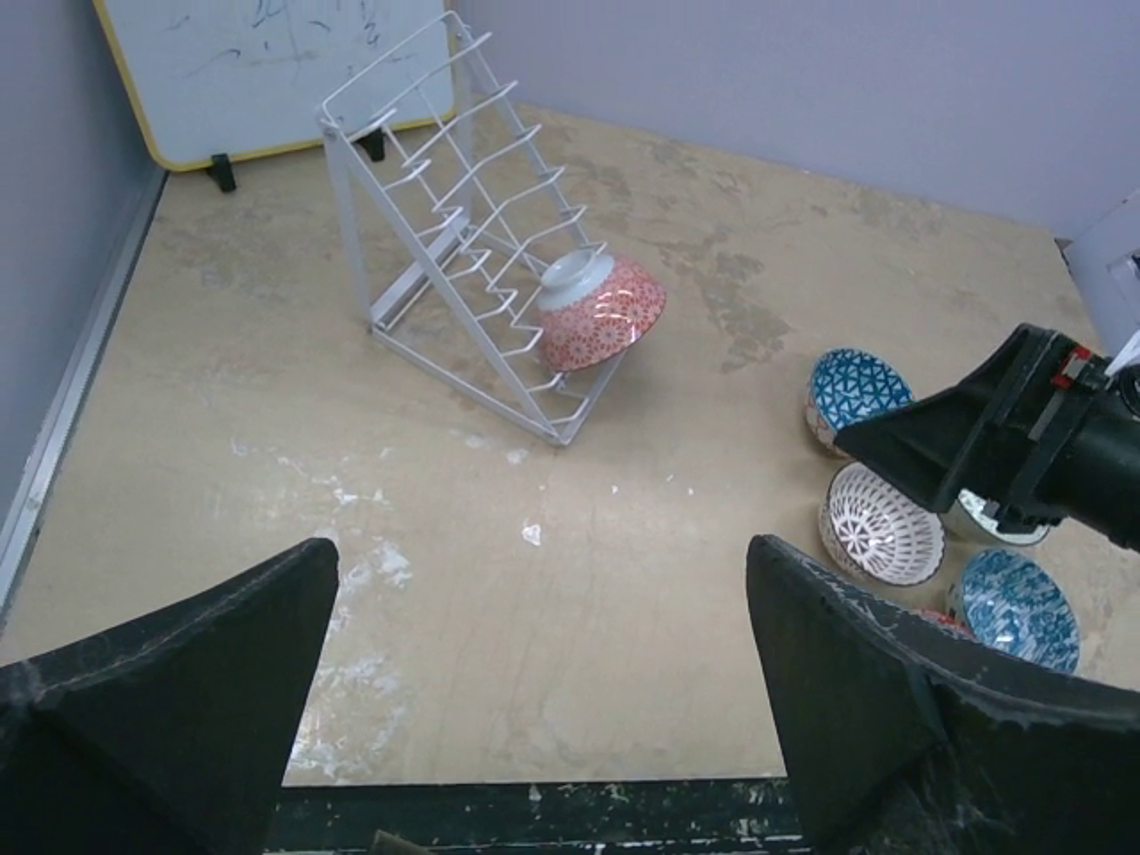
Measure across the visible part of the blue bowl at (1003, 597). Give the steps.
Physical size ~ 10.5 cm
Edge pixels: (958, 583), (1078, 628)
Size in pixels = sqrt((1078 - 958)**2 + (628 - 583)**2) = 128 px
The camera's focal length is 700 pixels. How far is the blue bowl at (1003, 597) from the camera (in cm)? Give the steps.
Distance from the camera = focal length * physical size / size in pixels = 700 * 10.5 / 128 = 57.4 cm
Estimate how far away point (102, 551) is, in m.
0.46
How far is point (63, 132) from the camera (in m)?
0.52
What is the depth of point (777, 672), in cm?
12.4
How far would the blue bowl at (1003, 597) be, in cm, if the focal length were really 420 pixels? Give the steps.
Distance from the camera = focal length * physical size / size in pixels = 420 * 10.5 / 128 = 34.5 cm
